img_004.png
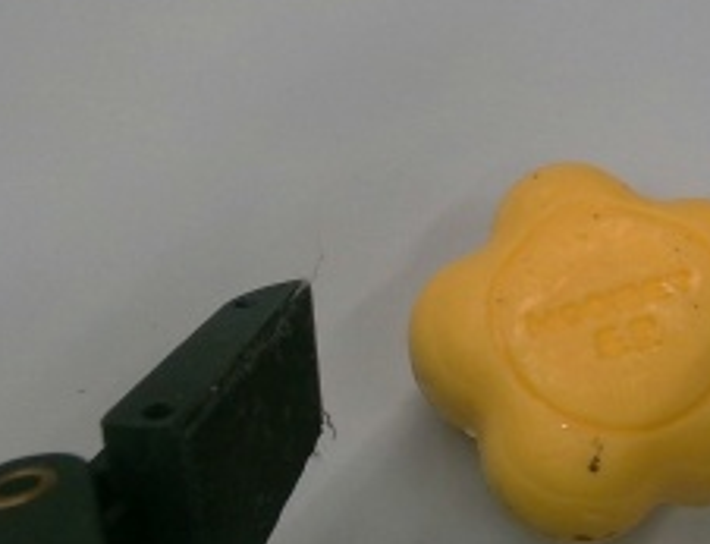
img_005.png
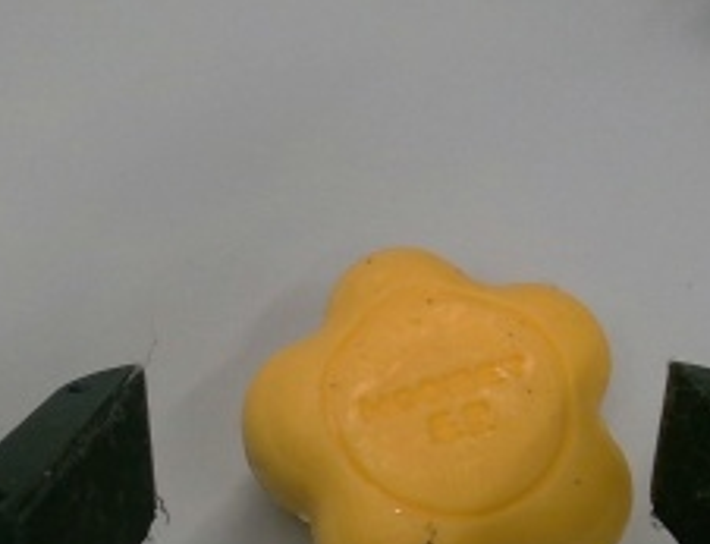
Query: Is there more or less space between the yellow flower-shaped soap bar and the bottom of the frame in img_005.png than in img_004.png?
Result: Less.
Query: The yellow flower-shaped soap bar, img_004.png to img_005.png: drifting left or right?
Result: Left.
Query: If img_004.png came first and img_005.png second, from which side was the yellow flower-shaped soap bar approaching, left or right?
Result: Right.
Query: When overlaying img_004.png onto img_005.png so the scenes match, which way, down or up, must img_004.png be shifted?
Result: Down.
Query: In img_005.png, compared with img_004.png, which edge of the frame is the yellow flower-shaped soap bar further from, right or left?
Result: Right.
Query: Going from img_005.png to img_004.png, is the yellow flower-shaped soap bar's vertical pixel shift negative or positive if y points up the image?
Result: Positive.
